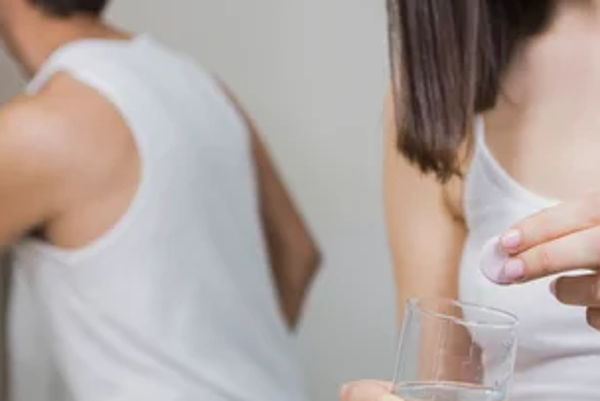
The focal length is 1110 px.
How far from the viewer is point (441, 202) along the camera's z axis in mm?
889

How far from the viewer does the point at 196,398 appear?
50.7 inches

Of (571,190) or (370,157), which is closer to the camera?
(571,190)

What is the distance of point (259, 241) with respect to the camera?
1451 mm

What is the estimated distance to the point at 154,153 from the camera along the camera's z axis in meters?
1.28

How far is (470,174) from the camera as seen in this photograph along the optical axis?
851 millimetres

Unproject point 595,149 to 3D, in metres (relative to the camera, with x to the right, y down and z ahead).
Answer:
(0.22, -0.04, 0.82)

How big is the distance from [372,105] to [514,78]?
1.05 meters

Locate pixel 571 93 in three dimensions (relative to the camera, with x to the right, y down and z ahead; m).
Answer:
(0.21, -0.08, 0.86)

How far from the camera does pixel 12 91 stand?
203cm

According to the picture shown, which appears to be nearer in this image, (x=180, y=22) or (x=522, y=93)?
(x=522, y=93)

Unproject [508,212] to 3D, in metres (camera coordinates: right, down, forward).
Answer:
(0.15, 0.01, 0.81)

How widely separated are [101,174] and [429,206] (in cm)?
50

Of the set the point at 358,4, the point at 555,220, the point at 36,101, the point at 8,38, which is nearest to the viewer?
the point at 555,220

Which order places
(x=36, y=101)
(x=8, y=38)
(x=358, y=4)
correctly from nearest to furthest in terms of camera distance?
1. (x=36, y=101)
2. (x=8, y=38)
3. (x=358, y=4)

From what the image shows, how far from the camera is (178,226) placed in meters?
1.29

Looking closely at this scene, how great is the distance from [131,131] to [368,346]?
2.71ft

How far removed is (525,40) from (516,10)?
0.10ft

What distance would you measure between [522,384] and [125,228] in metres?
0.58

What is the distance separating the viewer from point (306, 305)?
1983mm

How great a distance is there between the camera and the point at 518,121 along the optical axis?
0.87 m

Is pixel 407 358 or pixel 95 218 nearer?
pixel 407 358

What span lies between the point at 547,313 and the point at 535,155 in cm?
13
